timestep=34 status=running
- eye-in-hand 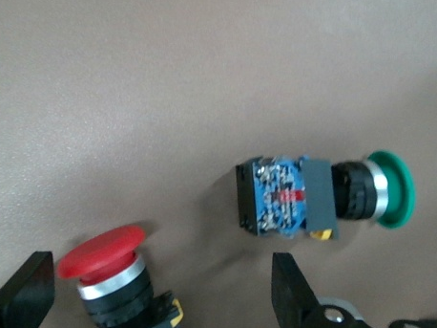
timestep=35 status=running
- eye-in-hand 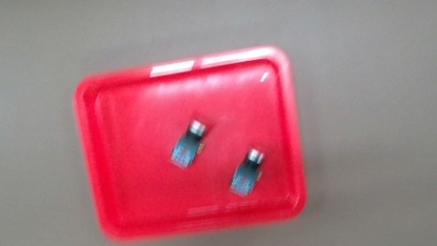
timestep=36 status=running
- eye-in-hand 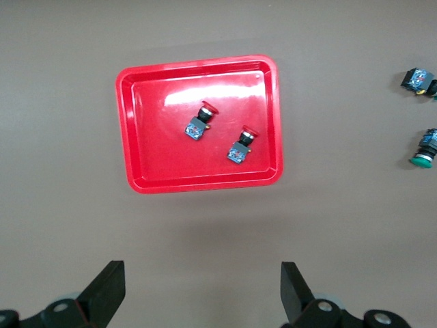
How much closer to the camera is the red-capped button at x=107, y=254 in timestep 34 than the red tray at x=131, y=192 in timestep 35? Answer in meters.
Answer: 0.459 metres
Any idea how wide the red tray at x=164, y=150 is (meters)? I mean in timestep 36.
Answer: 0.333 metres
